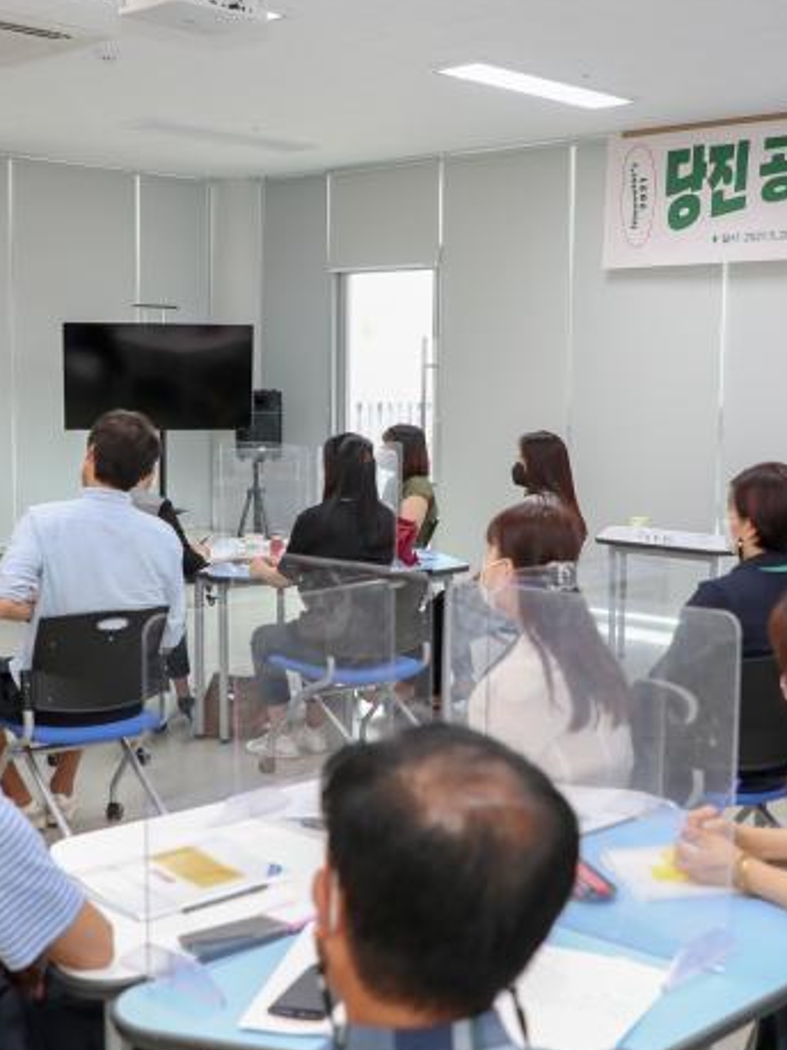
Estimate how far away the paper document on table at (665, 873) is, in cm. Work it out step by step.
Edge pixels: (597, 864), (728, 890)
Real size ≈ 20.0 cm
Apparent size = √((728 - 597)² + (890 - 864)²) = 134 px
Focal length ≈ 1420 px
Distance = focal length · real size / apparent size = 1420 · 20.0 / 134 = 211.9 cm
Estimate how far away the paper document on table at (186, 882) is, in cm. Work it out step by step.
Edge pixels: (81, 880), (269, 874)
Real size ≈ 28.6 cm
Apparent size = √((269 - 81)² + (880 - 874)²) = 188 px
Distance = focal length · real size / apparent size = 1420 · 28.6 / 188 = 216.0 cm
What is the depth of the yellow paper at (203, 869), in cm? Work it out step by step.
Edge pixels: (157, 856), (236, 880)
Real size ≈ 12.9 cm
Apparent size = √((236 - 157)² + (880 - 856)²) = 83 px
Distance = focal length · real size / apparent size = 1420 · 12.9 / 83 = 220.7 cm
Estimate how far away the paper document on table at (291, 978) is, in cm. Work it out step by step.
Edge pixels: (310, 926), (310, 1036)
Real size ≈ 14.1 cm
Apparent size = 1036 - 926 = 110 px
Distance = focal length · real size / apparent size = 1420 · 14.1 / 110 = 182.0 cm
